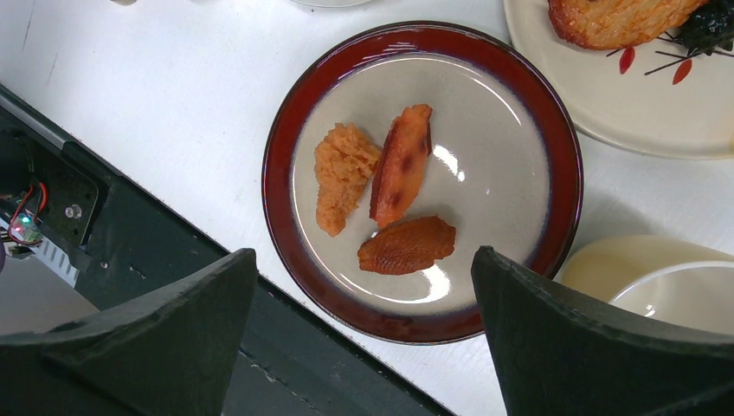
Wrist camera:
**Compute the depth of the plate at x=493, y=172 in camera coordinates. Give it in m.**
0.232 m.

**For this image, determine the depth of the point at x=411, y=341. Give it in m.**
0.247 m.

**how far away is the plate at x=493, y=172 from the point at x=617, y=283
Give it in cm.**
10.4 cm.

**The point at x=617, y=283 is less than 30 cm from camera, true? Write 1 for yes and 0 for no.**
1

